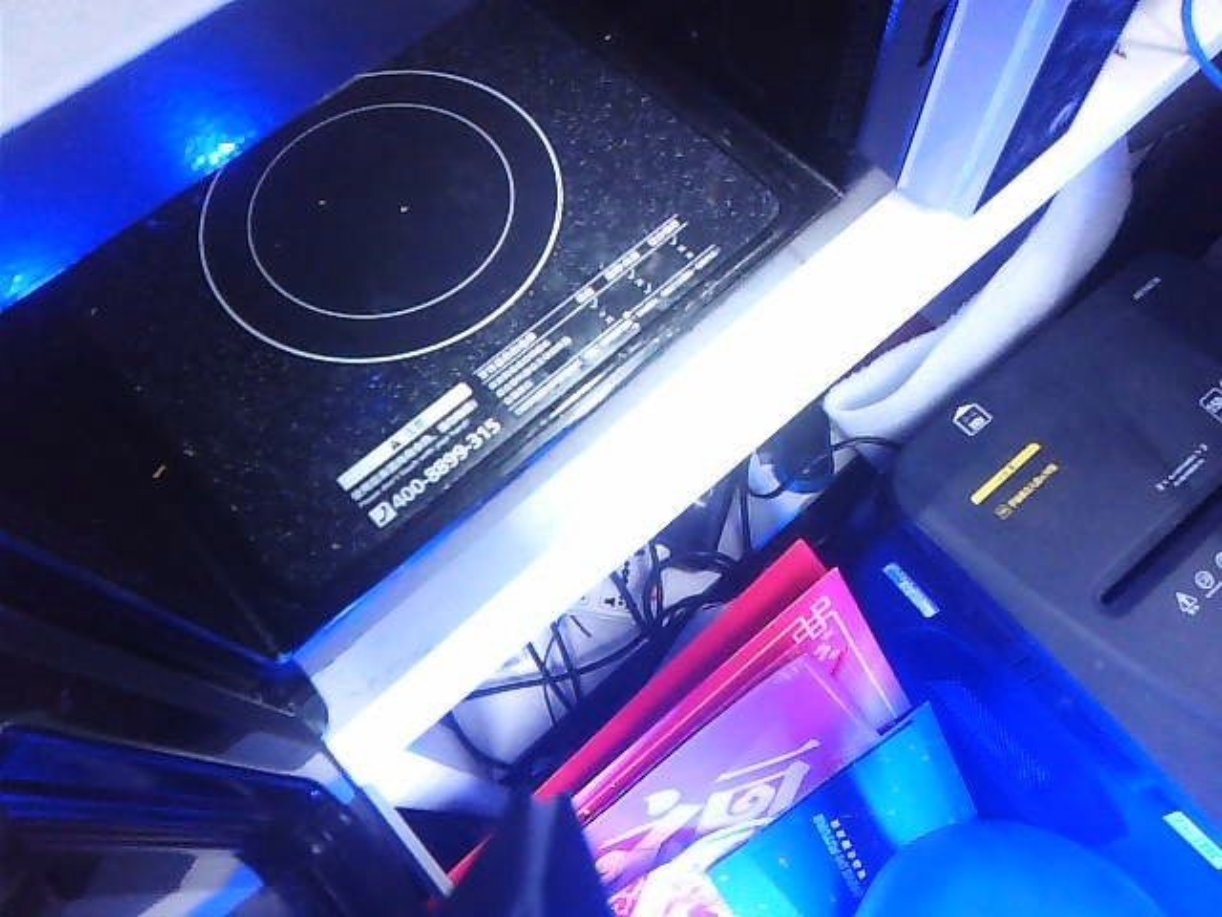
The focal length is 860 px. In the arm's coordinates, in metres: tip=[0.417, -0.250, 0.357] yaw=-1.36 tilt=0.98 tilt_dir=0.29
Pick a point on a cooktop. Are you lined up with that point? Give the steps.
Cooktop: at (380, 287)
Going straight down, the gripper lands at: (658, 873)
Gap right in the image ≈ -0.118 m
Gap up in the image ≈ 0.221 m
Image right, in the arm's axes = (cos(yaw), sin(yaw)) = (cos(-1.36), sin(-1.36)) = (0.209, -0.978)
Image up, in the arm's axes = (-sin(yaw), cos(yaw)) = (0.978, 0.209)
Move = gap right × image right + gap up × image up = -0.118 × (0.209, -0.978) + 0.221 × (0.978, 0.209) = (0.191, 0.162) m
New position = tip + move = (0.417, -0.250) + (0.191, 0.162) = (0.608, -0.088) m
Length of the move = √(0.191² + 0.162²) = 0.250 m
Lined up (within 0.02 m)? 0.250 ≥ 0.02, so no
